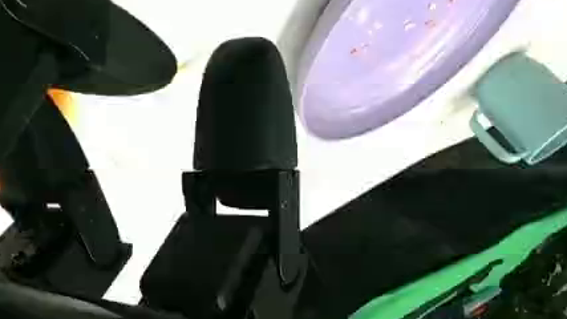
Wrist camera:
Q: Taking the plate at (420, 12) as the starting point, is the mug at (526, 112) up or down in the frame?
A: down
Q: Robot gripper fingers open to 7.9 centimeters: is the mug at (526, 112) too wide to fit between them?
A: Yes.
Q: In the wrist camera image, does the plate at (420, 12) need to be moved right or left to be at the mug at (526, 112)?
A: right
